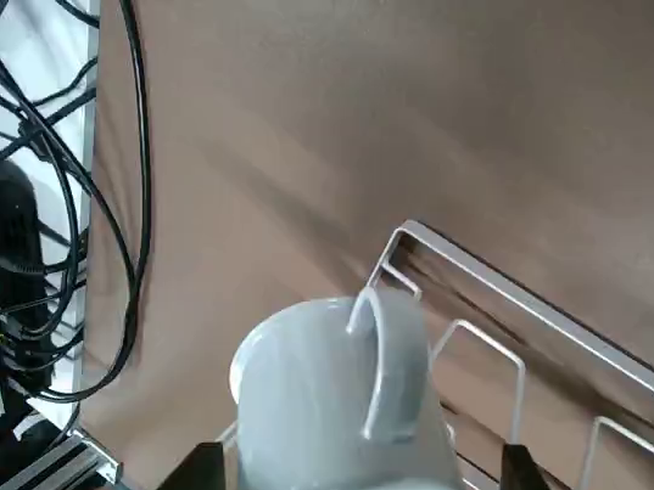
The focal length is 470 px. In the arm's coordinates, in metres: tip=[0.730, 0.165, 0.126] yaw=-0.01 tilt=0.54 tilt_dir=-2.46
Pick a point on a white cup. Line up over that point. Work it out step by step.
White cup: at (346, 444)
Going straight down, the gripper lands at: (365, 451)
Gap right in the image ≈ 0.011 m (measured parallel to the ground, though from here the point appears left of the landing spot)
Gap up in the image ≈ 0.032 m
Image right, in the arm's axes = (cos(yaw), sin(yaw)) = (cos(-0.01), sin(-0.01)) = (1.000, -0.010)
Image up, in the arm's axes = (-sin(yaw), cos(yaw)) = (0.010, 1.000)
Move = gap right × image right + gap up × image up = 0.011 × (1.000, -0.010) + 0.032 × (0.010, 1.000) = (0.011, 0.032) m
Goal = tip + move = (0.730, 0.165) + (0.011, 0.032) = (0.741, 0.197) m
Distance to move = √(0.011² + 0.032²) = 0.034 m
Lined up before the move (within 0.02 m)? 0.034 ≥ 0.02, so no
